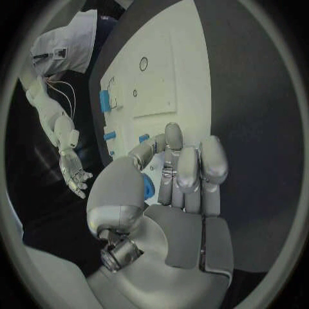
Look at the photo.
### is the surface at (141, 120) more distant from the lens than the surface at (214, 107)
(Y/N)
Y

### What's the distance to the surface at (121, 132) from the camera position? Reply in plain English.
About 25 centimetres from the camera.

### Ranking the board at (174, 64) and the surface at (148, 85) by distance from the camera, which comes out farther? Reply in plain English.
The surface at (148, 85) lies farther out.

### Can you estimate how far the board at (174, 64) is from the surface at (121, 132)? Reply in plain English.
Straight line: 20 centimetres.

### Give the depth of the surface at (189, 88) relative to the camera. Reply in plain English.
Depth: 11 centimetres.

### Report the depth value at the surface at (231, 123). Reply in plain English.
About 9 centimetres from the camera.

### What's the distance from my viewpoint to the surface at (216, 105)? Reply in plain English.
Roughly 9 centimetres.

